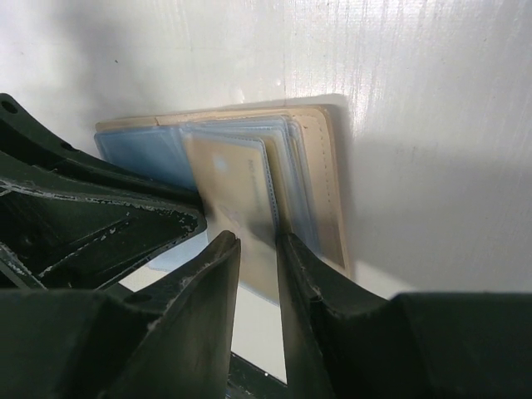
gripper has to go right for the gold credit card at pixel (x=229, y=165)? No.
Along the approach vector, what's the offset from the TCP to the gold credit card at pixel (x=229, y=165)? 1.2 in.
